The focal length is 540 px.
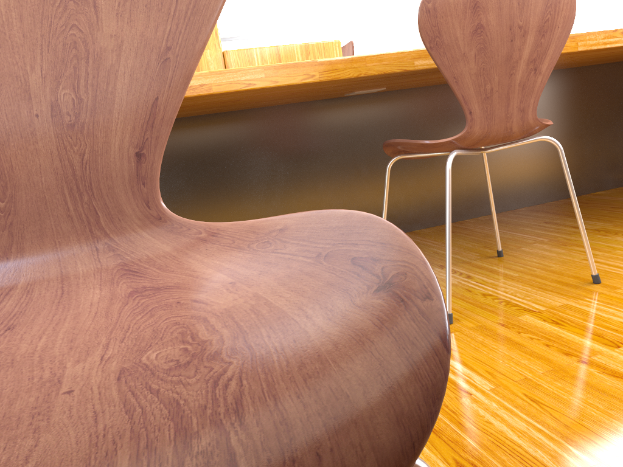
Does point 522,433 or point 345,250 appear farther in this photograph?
point 522,433

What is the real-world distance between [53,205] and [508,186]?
2.16 metres

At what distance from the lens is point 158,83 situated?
0.40m

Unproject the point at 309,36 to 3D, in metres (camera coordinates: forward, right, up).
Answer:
(6.72, -0.03, 2.46)

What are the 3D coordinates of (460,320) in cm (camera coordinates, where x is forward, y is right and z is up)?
(119, 33, -19)

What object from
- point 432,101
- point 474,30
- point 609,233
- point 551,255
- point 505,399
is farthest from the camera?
point 432,101

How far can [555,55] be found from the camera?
1.19 metres

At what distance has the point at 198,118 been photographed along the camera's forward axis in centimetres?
185

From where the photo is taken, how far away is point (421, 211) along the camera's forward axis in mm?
2173

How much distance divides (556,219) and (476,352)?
1.19 metres

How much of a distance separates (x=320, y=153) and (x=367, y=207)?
0.28 m

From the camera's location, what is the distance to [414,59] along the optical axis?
4.23 ft

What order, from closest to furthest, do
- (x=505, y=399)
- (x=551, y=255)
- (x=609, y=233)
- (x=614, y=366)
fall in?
(x=505, y=399)
(x=614, y=366)
(x=551, y=255)
(x=609, y=233)

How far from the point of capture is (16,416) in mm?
192

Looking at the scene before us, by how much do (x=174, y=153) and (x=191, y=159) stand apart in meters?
0.06

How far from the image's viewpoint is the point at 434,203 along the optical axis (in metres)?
2.18

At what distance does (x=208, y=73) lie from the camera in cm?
115

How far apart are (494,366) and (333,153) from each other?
3.99ft

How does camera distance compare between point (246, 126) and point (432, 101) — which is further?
point (432, 101)

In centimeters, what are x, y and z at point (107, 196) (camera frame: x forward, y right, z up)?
(39, -15, 3)

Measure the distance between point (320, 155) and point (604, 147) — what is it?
135 cm

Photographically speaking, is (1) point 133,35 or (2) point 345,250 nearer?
(2) point 345,250

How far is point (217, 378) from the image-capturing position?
191 mm
